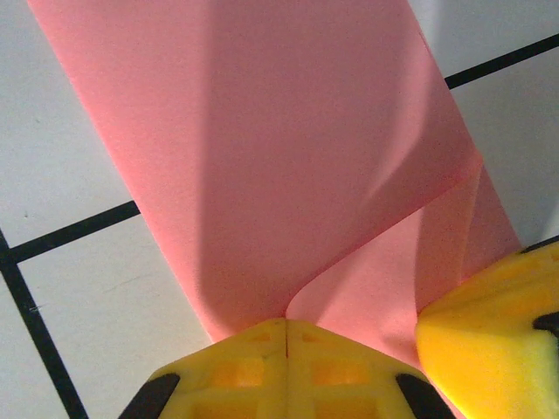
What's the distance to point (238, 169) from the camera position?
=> About 9.5 centimetres.
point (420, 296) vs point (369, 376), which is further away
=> Point (420, 296).
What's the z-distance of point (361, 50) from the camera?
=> About 10.2 centimetres.
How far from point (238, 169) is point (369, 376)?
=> About 5.9 centimetres.
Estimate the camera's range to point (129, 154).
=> About 8.9 centimetres.
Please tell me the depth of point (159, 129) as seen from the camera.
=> About 9.1 centimetres.
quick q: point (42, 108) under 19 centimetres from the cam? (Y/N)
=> Y.
